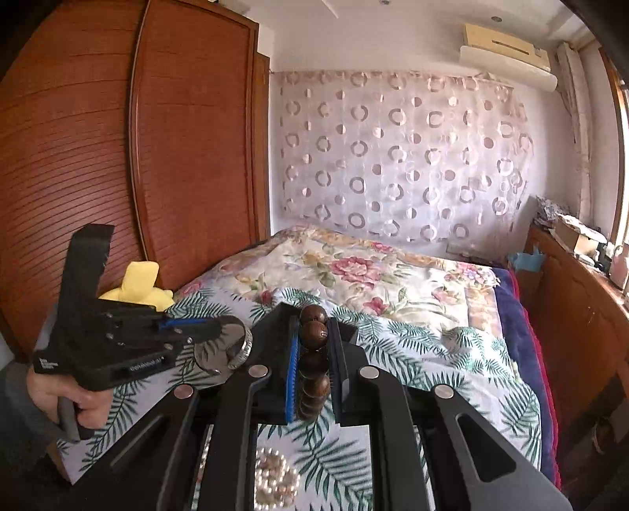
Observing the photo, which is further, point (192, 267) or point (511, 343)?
point (192, 267)

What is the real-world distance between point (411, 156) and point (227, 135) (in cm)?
140.4

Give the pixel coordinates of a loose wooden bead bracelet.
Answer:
(313, 366)

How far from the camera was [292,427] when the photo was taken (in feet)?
0.77

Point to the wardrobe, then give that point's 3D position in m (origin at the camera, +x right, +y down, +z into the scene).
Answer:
(157, 138), at (-0.613, -0.499, 0.709)

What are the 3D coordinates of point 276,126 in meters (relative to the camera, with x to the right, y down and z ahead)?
(-0.360, -1.342, 2.051)

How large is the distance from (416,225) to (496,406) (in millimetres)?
1891

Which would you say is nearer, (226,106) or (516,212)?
(226,106)

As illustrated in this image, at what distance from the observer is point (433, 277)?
1113 mm

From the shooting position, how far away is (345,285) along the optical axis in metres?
1.04

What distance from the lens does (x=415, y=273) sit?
1.15 meters

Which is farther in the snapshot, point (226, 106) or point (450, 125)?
point (450, 125)

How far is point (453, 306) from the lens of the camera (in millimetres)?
888

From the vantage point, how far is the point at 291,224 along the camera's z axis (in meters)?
2.42

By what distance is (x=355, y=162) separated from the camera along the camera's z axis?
1920 millimetres

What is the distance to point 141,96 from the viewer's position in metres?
0.56

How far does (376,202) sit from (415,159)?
50.9cm

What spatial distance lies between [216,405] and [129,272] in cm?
67.2

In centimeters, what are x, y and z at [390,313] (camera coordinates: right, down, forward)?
(28.3, 17.9, 85.6)
